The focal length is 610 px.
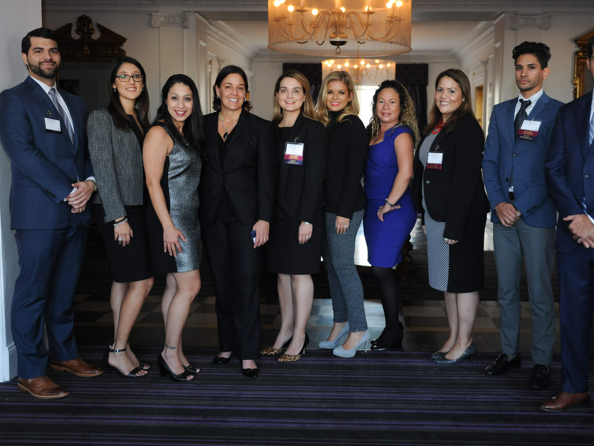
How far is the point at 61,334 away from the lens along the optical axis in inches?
130

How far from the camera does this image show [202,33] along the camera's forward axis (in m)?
9.29

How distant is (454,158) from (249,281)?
1.28m

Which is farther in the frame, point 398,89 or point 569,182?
point 398,89

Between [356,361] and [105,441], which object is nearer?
[105,441]

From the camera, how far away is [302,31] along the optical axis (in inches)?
246

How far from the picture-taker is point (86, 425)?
2.74 metres

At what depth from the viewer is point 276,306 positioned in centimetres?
485

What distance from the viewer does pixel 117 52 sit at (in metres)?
8.80

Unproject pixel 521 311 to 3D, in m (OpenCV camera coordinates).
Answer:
(1.68, 0.66, 4.44)

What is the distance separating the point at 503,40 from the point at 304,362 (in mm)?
6920

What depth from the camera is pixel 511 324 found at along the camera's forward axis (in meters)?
3.25

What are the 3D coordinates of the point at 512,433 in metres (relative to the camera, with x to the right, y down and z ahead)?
(0.93, 0.91, 2.56)

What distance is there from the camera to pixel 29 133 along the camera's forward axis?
299 cm

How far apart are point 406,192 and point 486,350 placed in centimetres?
112

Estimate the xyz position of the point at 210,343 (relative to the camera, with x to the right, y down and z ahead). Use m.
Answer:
(-0.55, 0.76, 3.92)

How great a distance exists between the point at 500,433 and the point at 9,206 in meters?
2.63

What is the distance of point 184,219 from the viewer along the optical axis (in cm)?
309

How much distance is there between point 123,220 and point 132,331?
4.58ft

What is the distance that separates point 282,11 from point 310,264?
3724 mm

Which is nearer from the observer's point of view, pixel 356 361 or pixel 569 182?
pixel 569 182
